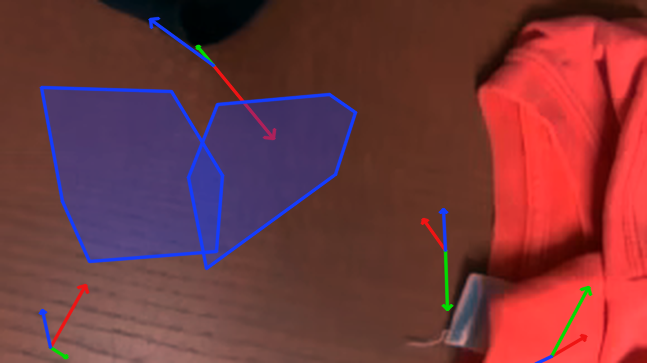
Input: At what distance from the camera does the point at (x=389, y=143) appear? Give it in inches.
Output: approx. 11.3 in
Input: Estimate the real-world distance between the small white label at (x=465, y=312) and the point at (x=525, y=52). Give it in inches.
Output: approx. 4.2 in
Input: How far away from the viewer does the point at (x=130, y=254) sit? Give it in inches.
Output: approx. 10.9 in
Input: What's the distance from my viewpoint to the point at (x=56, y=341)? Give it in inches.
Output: approx. 10.8 in
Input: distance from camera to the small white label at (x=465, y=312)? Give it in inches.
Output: approx. 11.5 in
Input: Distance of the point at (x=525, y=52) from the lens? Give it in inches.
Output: approx. 11.2 in
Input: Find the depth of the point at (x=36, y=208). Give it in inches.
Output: approx. 10.7 in
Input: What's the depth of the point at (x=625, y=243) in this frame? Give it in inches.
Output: approx. 11.0 in
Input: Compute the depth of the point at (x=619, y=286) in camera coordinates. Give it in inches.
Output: approx. 11.1 in
